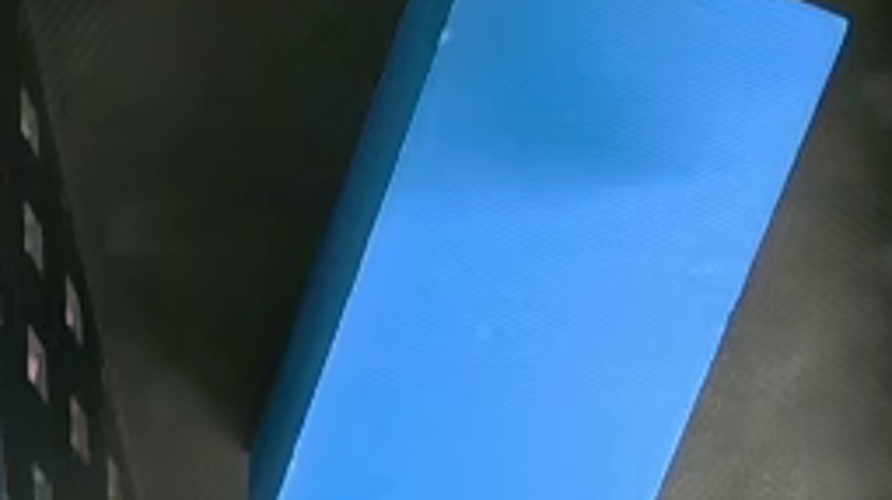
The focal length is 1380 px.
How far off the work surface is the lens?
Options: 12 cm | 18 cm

18 cm

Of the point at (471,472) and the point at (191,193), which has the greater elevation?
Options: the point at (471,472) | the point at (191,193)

the point at (471,472)

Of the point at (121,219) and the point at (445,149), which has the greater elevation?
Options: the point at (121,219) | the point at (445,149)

the point at (445,149)

